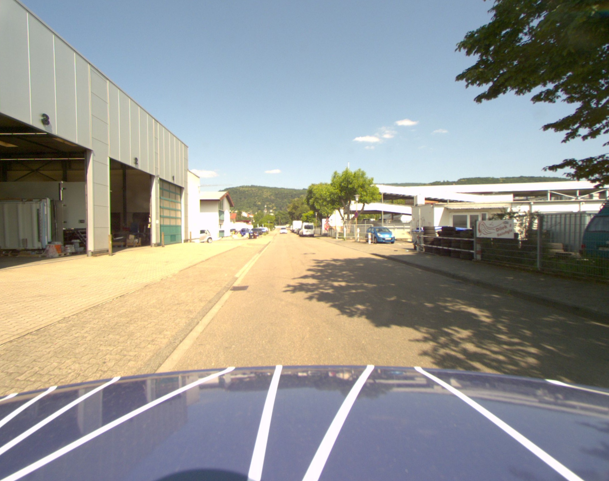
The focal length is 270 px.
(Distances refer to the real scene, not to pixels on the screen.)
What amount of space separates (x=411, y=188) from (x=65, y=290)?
4627 cm

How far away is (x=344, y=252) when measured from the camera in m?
17.3

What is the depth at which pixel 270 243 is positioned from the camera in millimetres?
28967

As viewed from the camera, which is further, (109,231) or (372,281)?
(109,231)

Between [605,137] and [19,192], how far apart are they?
73.7ft

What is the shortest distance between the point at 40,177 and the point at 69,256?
57.5ft

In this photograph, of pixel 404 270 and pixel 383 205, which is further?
pixel 383 205

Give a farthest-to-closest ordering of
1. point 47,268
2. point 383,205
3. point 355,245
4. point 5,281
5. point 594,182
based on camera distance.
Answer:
point 383,205 → point 355,245 → point 47,268 → point 594,182 → point 5,281

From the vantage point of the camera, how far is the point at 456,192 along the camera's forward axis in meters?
44.9

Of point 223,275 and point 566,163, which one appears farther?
point 223,275

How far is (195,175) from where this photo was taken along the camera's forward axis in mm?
24833

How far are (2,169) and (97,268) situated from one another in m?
24.0

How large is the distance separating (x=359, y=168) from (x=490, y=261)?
2912 centimetres

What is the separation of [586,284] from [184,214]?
22849 mm

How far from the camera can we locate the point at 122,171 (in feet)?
73.5

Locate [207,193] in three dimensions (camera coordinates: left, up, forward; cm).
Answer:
(1393, 678, 3721)

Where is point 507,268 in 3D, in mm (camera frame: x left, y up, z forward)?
(-6395, -885, 9324)

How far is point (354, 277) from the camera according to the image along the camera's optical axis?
8.97 metres

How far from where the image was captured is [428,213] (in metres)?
24.0

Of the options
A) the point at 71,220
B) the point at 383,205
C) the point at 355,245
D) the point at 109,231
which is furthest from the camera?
the point at 383,205

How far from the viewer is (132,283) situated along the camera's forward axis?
7.35m

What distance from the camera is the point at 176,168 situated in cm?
2019

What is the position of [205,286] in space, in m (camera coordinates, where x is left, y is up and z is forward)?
(2.85, -1.31, 7.52)
